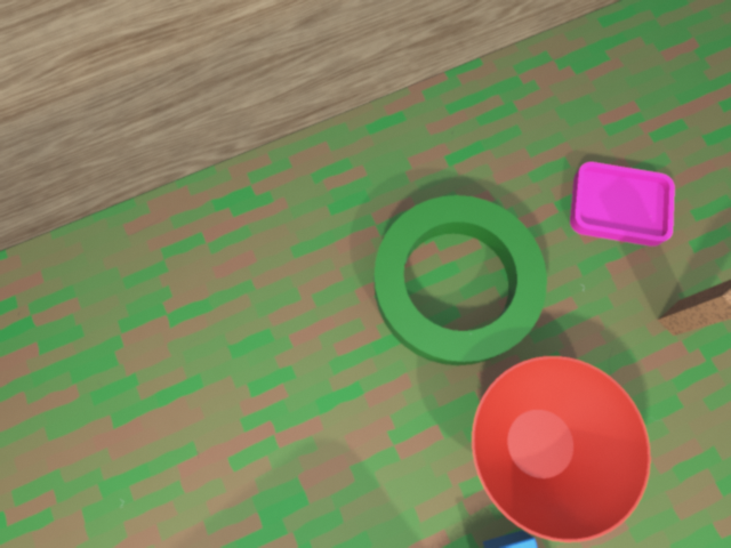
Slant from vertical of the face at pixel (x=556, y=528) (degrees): 32
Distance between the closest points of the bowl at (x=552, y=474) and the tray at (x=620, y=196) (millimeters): 105
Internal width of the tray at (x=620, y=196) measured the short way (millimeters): 46
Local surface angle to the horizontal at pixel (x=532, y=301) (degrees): 0
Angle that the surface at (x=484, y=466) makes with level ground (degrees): 57
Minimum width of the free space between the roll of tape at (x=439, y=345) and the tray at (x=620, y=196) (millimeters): 40
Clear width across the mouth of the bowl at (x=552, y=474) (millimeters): 101
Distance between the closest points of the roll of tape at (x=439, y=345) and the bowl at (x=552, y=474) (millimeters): 17
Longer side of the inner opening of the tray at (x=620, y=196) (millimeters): 62
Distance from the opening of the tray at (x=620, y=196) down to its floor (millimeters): 8
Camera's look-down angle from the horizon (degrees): 74
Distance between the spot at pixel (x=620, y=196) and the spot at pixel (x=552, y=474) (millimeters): 204
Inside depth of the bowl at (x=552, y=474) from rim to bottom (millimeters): 39
